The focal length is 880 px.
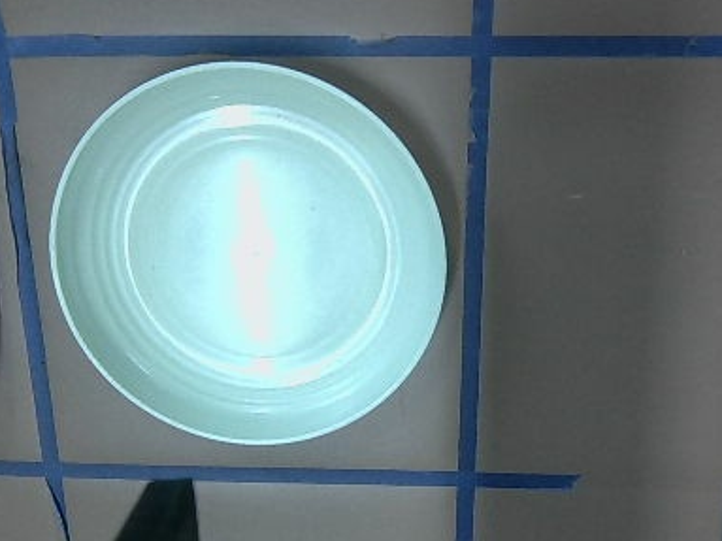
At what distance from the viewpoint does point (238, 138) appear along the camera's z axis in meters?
0.437

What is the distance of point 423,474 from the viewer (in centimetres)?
49.3

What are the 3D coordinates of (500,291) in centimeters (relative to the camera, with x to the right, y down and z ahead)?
(7.3, 1.1, 45.9)

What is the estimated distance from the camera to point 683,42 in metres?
0.415

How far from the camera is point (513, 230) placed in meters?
0.448

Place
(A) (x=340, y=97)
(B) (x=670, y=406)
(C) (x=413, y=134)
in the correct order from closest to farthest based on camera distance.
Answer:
(A) (x=340, y=97)
(C) (x=413, y=134)
(B) (x=670, y=406)

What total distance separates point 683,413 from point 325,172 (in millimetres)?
232

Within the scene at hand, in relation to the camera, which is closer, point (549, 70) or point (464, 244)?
point (549, 70)

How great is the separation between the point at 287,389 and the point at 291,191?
106mm

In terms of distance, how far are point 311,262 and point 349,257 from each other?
20 millimetres

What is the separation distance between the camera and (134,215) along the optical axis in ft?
1.485

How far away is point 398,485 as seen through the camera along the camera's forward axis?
497mm

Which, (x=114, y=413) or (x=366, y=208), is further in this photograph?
(x=114, y=413)

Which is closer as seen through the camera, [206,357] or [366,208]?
[366,208]

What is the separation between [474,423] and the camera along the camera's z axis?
482mm

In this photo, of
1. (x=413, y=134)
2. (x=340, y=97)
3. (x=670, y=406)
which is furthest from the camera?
(x=670, y=406)

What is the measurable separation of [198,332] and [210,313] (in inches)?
0.49

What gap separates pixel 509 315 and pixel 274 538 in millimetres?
192

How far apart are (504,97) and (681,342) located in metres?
0.160

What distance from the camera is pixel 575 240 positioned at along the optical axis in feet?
1.468

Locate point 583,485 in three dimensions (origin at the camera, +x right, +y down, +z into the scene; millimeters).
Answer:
(125, 120, 487)

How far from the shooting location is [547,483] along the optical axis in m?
0.489

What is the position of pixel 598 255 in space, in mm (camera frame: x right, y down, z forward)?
(122, -8, 449)
